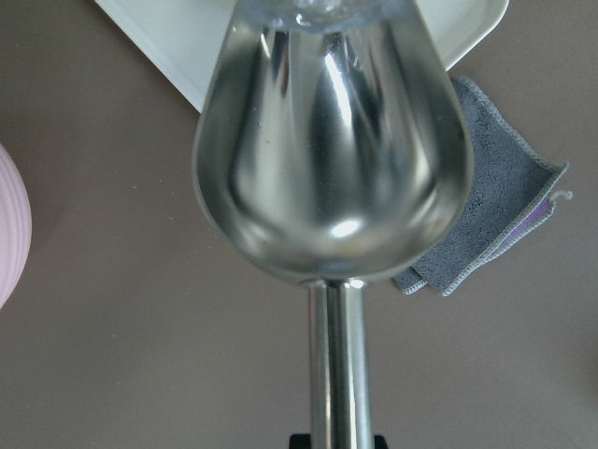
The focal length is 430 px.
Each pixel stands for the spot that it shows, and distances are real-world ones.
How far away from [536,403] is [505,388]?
0.032 m

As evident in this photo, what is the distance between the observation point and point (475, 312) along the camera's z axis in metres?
0.352

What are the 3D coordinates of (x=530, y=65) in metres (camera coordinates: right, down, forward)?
(0.168, -0.115, 0.315)

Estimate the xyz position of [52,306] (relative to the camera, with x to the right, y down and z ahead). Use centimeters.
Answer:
(-20.1, 6.7, 35.0)

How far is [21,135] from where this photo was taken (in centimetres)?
32.3

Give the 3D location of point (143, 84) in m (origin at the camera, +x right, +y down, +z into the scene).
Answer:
(-0.115, -0.101, 0.317)

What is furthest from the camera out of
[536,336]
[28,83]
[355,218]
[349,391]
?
[536,336]

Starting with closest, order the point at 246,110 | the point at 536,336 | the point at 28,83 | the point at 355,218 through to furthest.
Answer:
the point at 355,218 → the point at 246,110 → the point at 28,83 → the point at 536,336

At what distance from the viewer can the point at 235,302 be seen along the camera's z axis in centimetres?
35.0

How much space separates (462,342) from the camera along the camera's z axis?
35.7cm

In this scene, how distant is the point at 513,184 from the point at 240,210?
0.264 metres

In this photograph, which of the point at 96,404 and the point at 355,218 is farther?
the point at 96,404

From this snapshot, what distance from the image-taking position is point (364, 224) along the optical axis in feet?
0.429

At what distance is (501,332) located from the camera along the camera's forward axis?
0.355 m

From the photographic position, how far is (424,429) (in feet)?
1.222

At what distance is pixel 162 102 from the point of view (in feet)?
1.047

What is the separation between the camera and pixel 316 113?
145mm

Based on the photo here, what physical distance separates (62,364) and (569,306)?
42.1cm

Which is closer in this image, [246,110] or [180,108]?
[246,110]

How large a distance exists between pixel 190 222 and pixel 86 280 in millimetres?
97

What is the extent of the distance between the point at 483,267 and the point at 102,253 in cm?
30.2
